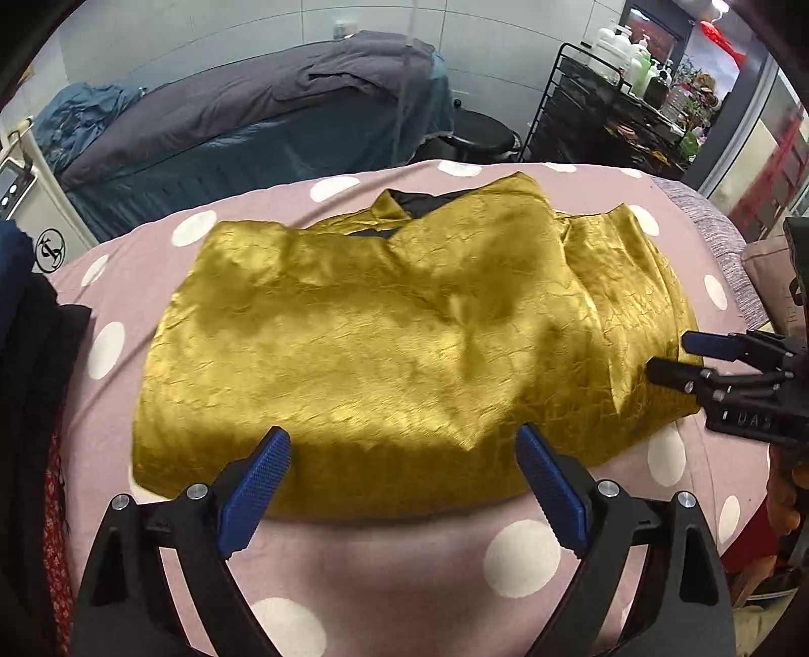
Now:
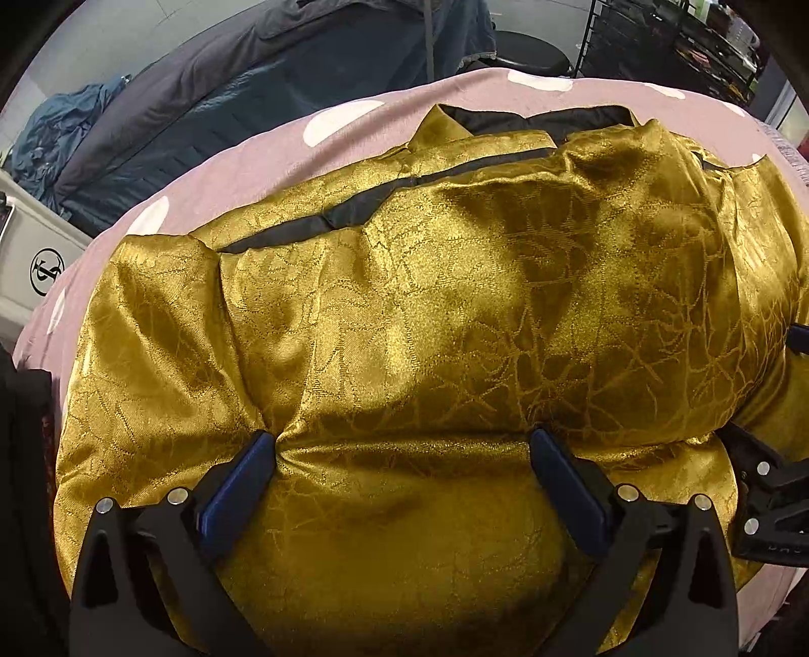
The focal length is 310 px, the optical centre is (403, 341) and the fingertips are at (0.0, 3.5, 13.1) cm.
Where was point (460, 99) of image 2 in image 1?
[402, 183]
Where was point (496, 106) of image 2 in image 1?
[421, 188]
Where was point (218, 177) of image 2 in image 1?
[254, 208]
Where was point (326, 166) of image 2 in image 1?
[323, 215]
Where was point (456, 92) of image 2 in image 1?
[401, 177]
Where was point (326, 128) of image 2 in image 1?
[326, 192]
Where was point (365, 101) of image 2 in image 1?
[349, 177]
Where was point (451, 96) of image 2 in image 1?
[397, 181]
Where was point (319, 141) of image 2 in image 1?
[322, 200]
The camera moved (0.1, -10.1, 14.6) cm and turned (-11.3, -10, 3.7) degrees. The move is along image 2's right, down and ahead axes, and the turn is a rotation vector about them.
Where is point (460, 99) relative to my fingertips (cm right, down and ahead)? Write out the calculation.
Match in image 1: (402, 183)
Lens distortion: too large to triangulate
Depth by eye ≈ 17.9 cm
Right of the camera ≈ 4.3 cm
Down from the camera ≈ -18.3 cm
From the fingertips = (right, down, depth) − fingertips = (4.3, -18.3, 17.9) − (0.0, 3.5, 13.1) = (4.3, -21.8, 4.8) cm
If I closed now, would that point be between the fingertips? no
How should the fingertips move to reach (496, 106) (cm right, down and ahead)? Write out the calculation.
Match in image 1: (421, 188)
Lens distortion: too large to triangulate
Depth by eye ≈ 17.4 cm
Right of the camera ≈ 6.9 cm
Down from the camera ≈ -17.5 cm
From the fingertips = (right, down, depth) − fingertips = (6.9, -17.5, 17.4) − (0.0, 3.5, 13.1) = (6.9, -21.0, 4.3) cm
If I closed now, would that point be between the fingertips? no
